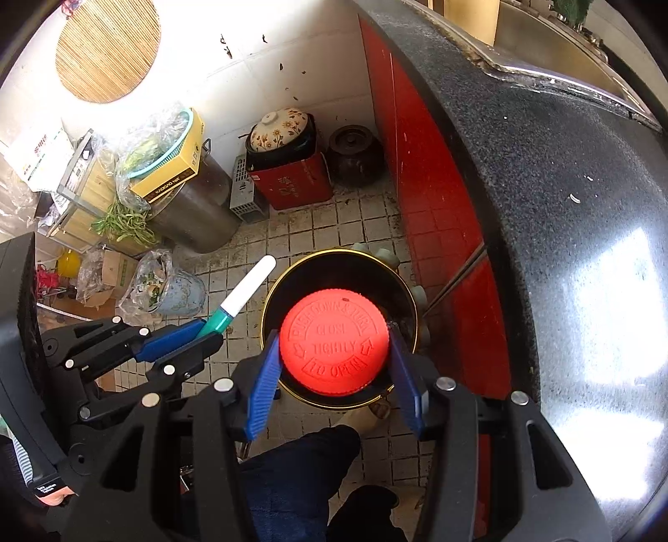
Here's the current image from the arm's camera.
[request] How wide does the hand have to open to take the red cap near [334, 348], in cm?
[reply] 4.7 cm
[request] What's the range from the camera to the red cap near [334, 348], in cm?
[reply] 10.4 cm
